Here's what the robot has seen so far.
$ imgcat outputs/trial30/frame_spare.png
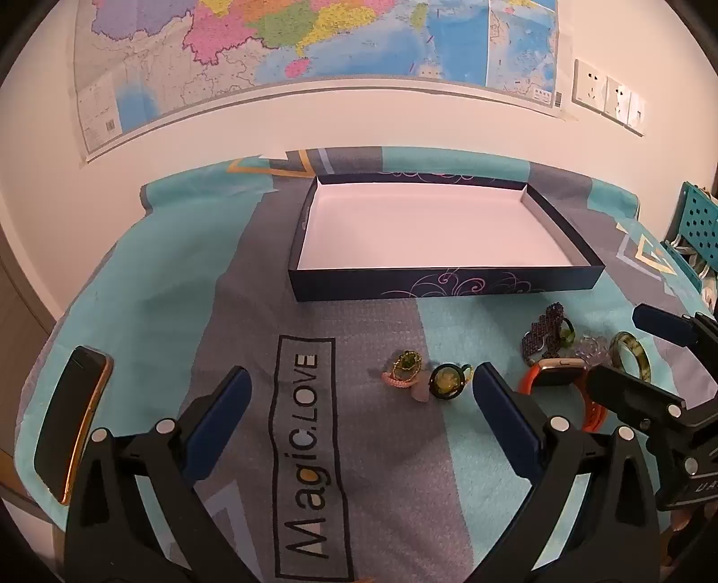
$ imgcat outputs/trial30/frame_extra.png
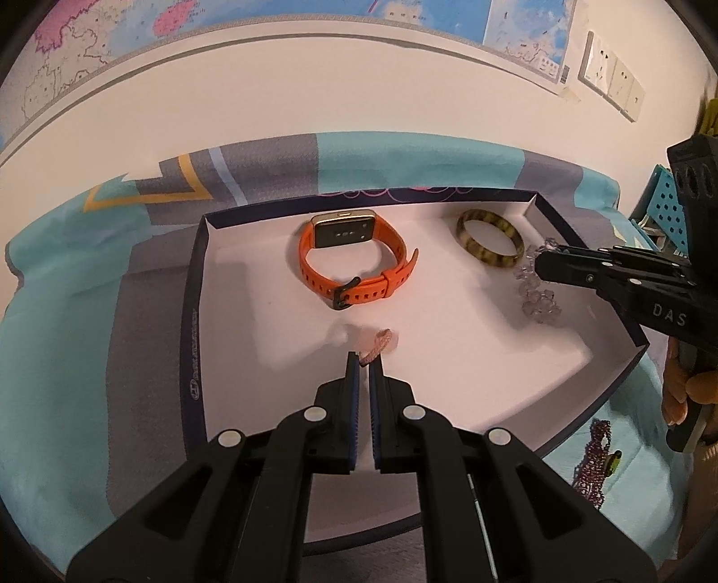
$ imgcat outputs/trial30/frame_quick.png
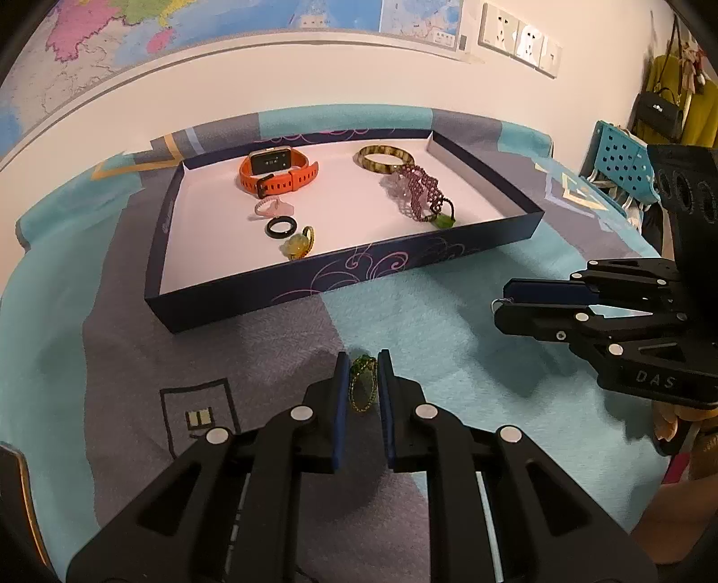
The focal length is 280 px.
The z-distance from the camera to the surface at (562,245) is 22.2 centimeters.
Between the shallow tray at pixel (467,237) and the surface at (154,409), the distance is 21.5 centimeters.
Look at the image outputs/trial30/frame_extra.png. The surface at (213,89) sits 15.6 centimeters from the camera.
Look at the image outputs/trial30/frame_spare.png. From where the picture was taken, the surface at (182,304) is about 20.8 centimeters away.
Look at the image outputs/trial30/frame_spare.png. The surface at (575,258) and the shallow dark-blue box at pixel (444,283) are 18.2 centimeters apart.
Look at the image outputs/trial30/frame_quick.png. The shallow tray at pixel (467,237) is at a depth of 17.6 centimeters.
